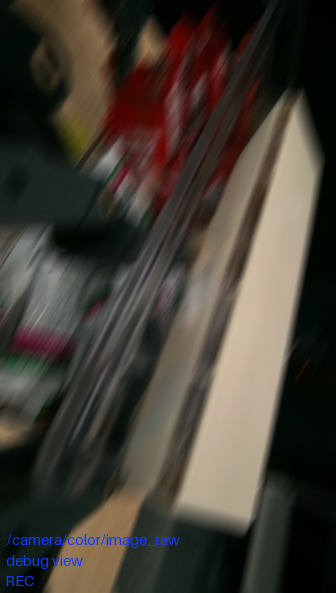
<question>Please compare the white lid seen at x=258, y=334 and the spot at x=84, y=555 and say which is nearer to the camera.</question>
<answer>The white lid seen at x=258, y=334.</answer>
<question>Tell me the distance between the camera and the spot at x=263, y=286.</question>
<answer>Around 16.1 cm.</answer>
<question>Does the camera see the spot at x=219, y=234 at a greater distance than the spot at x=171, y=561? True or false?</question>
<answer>False.</answer>
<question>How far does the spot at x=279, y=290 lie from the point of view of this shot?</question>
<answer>Around 17.6 cm.</answer>
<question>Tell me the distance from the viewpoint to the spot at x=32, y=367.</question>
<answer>Around 12.1 cm.</answer>
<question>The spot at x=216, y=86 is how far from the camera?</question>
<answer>Around 18.6 cm.</answer>
